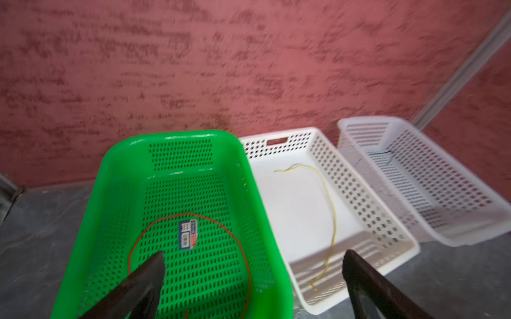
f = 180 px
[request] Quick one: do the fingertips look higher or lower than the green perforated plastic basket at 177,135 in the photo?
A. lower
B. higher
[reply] A
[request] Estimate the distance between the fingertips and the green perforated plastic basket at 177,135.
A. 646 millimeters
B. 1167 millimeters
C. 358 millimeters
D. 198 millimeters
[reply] C
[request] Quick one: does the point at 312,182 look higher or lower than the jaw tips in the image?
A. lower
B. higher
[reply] B
